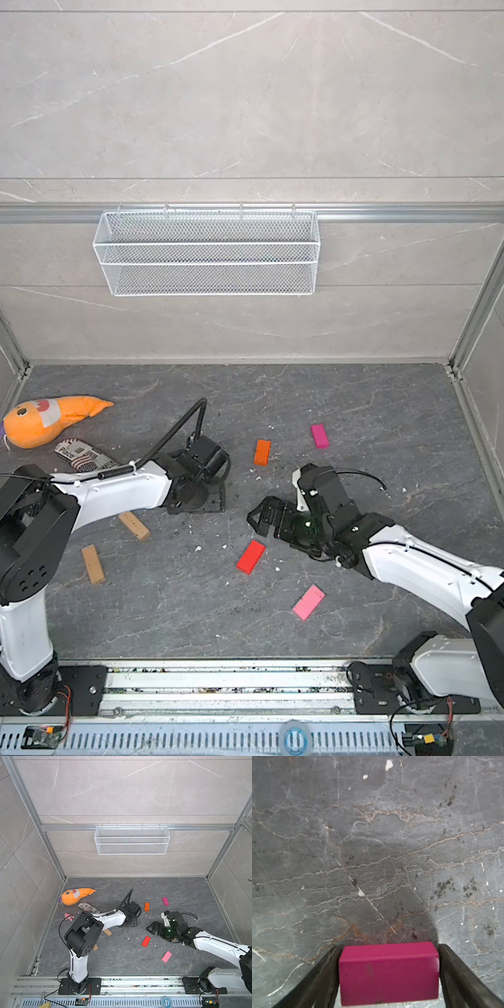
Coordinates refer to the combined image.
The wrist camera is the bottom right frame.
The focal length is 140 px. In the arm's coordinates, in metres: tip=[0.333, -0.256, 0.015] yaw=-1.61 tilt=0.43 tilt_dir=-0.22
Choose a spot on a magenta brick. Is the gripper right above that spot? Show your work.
Magenta brick: at (389, 974)
Going straight down, the gripper lands at: (389, 956)
Offset right in the image ≈ -0.002 m
Offset up in the image ≈ -0.003 m
Image right, in the arm's axes = (cos(yaw), sin(yaw)) = (cos(-1.61), sin(-1.61)) = (-0.039, -0.999)
Image up, in the arm's axes = (-sin(yaw), cos(yaw)) = (0.999, -0.039)
Move = offset right × image right + offset up × image up = -0.002 × (-0.039, -0.999) + (-0.003) × (0.999, -0.039) = (-0.003, 0.002) m
Goal = tip + move = (0.333, -0.256) + (-0.003, 0.002) = (0.330, -0.254) m
Length of the move = √((-0.003)² + 0.002²) = 0.004 m
Lined up (within 0.02 m)? 0.004 < 0.02, so yes
